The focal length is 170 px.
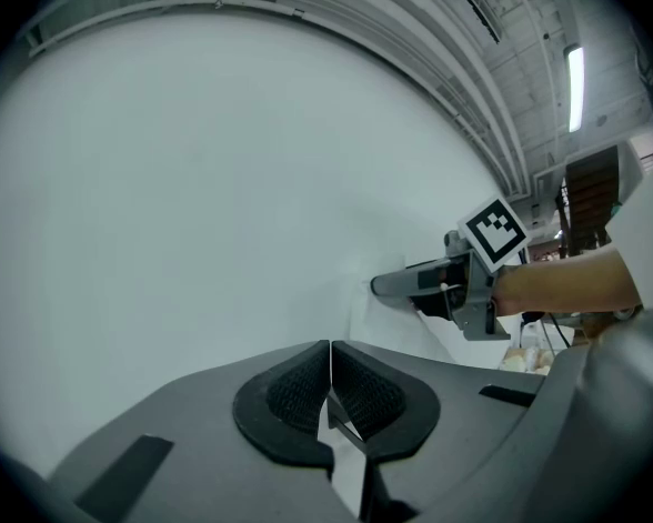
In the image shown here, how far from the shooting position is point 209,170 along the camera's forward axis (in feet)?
0.61

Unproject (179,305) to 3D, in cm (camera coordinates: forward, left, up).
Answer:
(15.0, 16.6, -5.1)

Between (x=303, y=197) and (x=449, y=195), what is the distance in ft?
1.92

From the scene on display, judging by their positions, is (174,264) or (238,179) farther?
(238,179)

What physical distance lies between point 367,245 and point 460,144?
1.40 m

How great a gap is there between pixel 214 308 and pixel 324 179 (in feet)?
0.83

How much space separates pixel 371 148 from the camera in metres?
0.35

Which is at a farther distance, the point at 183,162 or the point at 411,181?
the point at 411,181

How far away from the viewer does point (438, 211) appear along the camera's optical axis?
0.45m

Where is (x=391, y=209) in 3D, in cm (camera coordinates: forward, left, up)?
(33.6, -13.9, 11.1)

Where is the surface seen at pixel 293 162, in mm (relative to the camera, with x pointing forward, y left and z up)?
(247, 53, 162)

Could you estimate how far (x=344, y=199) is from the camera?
0.28 m

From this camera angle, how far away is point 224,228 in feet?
0.61

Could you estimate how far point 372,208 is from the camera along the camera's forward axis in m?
0.31

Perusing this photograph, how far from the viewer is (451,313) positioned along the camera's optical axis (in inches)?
7.51

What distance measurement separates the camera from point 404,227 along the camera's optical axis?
0.35m

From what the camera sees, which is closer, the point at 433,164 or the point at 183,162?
the point at 183,162

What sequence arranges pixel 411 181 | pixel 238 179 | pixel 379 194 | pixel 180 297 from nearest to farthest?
pixel 180 297, pixel 238 179, pixel 379 194, pixel 411 181

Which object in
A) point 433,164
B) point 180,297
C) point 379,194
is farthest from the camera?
point 433,164

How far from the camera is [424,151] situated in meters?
0.51

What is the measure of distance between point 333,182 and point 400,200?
7.03 inches

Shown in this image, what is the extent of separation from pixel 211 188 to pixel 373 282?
0.24 meters

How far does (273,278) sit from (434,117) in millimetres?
1359
